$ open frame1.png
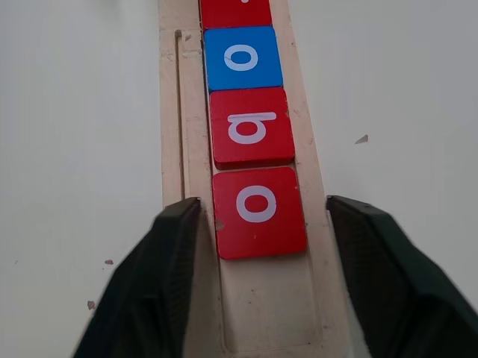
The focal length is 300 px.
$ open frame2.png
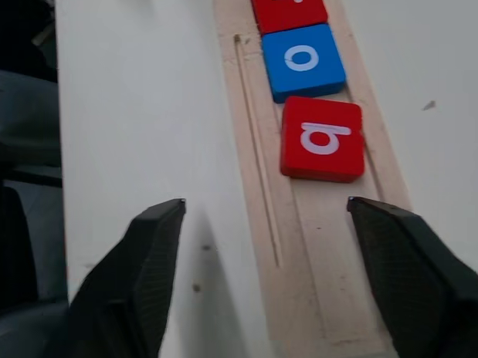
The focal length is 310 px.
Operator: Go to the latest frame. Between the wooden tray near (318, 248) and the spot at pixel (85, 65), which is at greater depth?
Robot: the spot at pixel (85, 65)
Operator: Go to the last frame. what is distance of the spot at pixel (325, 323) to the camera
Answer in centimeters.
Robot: 11.1 centimeters
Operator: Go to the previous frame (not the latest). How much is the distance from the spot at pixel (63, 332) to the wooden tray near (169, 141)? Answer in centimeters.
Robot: 8.1 centimeters
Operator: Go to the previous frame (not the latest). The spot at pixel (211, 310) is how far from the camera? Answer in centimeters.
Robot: 10.1 centimeters
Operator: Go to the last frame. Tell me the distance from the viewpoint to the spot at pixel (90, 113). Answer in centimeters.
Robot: 14.5 centimeters
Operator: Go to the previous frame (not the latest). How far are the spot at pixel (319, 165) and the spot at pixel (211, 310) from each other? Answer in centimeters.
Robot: 7.1 centimeters
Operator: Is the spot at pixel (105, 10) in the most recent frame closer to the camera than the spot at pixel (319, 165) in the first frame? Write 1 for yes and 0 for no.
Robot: 0
